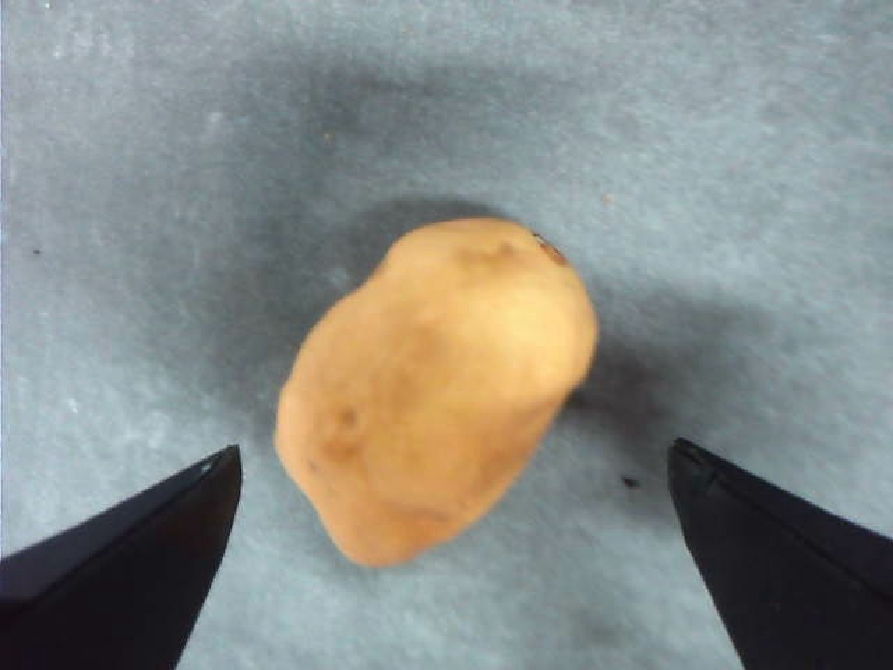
The along-axis distance from the fingertips to the potato at (436, 384) works out to 11 mm.
In image space, the end effector points at the potato at (436, 384) after moving up.
For the fingers to line up with the potato at (436, 384), the hand should shift 5 mm left.
